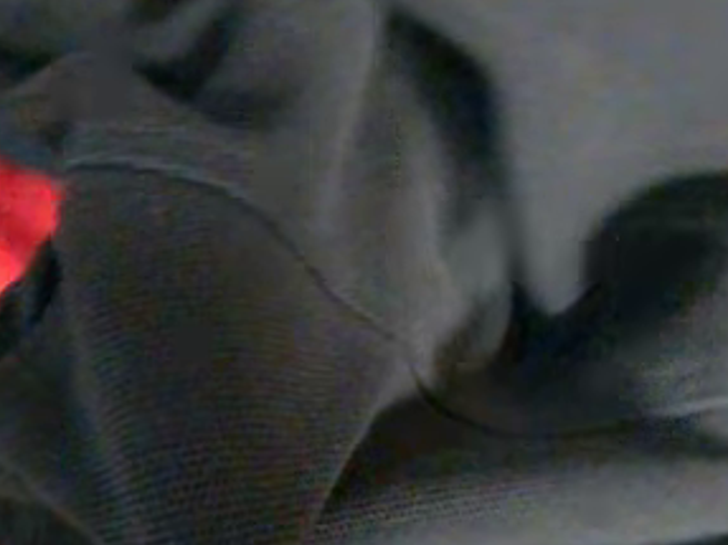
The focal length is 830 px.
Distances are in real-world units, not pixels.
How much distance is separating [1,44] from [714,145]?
0.573 ft

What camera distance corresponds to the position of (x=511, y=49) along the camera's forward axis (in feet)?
0.676

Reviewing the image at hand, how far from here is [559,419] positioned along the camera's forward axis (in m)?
0.198

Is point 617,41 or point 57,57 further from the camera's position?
point 617,41

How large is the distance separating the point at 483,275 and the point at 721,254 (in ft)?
0.179

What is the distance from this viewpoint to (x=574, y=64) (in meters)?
0.210

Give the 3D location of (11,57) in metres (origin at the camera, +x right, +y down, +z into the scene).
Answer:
(-0.085, -0.052, 0.190)

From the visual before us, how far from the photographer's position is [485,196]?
0.686 feet

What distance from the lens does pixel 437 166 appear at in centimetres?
20.4

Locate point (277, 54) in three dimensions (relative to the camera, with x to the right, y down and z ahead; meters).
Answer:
(-0.020, -0.050, 0.192)

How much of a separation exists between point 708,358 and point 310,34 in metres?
0.118

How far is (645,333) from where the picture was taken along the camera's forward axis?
204mm

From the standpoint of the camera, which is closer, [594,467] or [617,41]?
[594,467]

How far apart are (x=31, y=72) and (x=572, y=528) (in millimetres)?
162

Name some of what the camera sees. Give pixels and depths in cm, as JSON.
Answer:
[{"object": "black shirt", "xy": [544, 257], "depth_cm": 21.2}]

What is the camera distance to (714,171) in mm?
221

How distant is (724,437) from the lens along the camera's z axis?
205mm

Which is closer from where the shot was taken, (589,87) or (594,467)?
(594,467)
